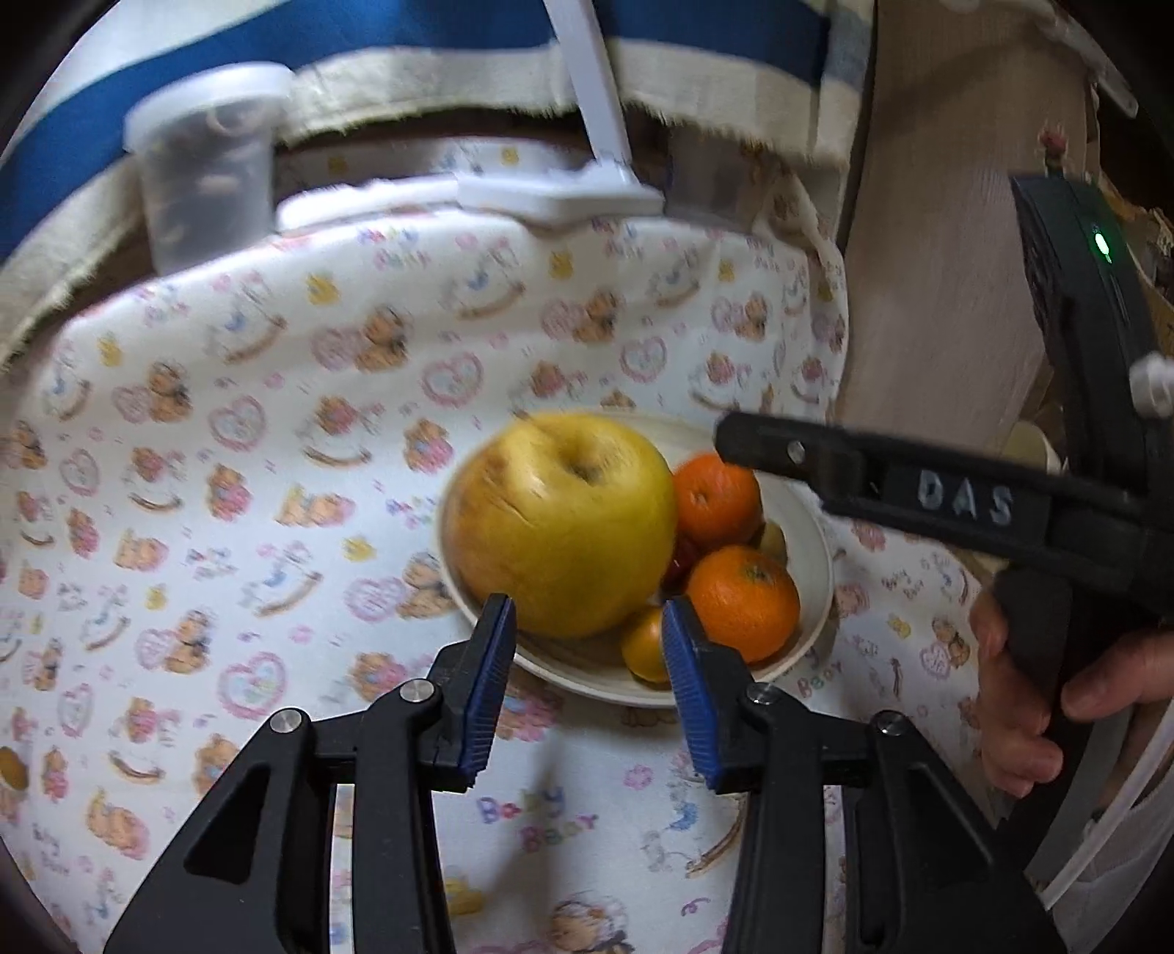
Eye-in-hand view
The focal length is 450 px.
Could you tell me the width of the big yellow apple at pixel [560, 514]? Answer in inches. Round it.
about 3 in
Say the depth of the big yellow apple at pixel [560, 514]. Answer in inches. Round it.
about 6 in
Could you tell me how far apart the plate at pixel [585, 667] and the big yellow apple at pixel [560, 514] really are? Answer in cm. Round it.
about 7 cm
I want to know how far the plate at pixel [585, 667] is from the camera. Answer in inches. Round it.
about 7 in
